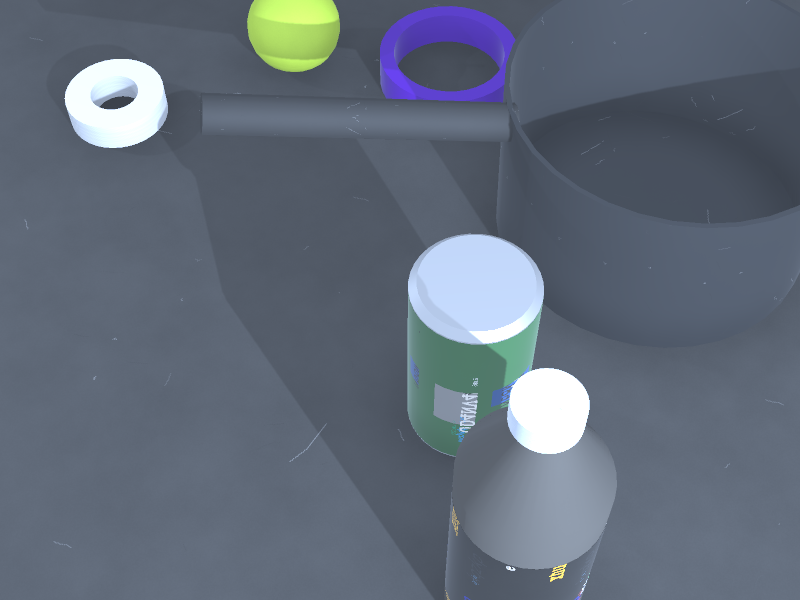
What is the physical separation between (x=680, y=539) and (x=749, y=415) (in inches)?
3.54

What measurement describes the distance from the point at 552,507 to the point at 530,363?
5.67 inches

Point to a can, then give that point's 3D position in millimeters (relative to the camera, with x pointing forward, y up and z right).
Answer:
[468, 333], at (538, -16, 32)

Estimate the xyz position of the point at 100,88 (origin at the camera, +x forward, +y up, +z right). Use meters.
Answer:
(0.786, 0.145, -0.205)

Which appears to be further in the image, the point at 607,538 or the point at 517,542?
the point at 607,538

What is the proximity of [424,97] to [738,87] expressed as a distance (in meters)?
0.203

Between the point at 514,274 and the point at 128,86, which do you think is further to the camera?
the point at 128,86

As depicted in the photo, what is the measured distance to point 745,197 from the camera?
73.9cm

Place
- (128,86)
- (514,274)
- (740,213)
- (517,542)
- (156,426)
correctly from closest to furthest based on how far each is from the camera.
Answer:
1. (517,542)
2. (514,274)
3. (156,426)
4. (740,213)
5. (128,86)

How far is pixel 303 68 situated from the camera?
0.793 metres

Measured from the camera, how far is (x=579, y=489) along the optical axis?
45.2cm

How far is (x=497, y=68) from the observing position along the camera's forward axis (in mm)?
815

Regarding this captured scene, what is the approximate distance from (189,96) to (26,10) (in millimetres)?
159

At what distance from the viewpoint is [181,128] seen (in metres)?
0.782

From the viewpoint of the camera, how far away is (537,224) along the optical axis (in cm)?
64.8

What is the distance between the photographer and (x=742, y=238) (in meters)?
0.592

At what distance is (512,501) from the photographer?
0.453 m

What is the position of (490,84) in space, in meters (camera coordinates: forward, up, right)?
(0.772, 0.145, 0.061)
